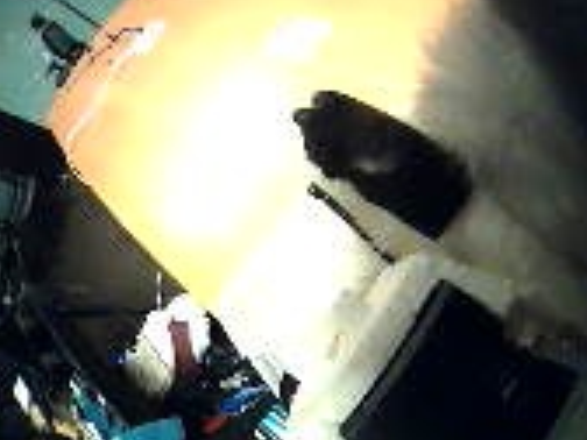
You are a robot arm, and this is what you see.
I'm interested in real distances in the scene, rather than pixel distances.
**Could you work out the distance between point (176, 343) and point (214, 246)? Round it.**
I'd say 70 centimeters.

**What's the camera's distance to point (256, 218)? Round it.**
Close to 56 centimeters.

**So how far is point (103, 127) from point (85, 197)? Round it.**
About 198 centimeters, straight-line.

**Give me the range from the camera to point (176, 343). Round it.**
The depth is 99 centimeters.

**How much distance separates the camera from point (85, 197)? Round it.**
Its depth is about 233 centimeters.

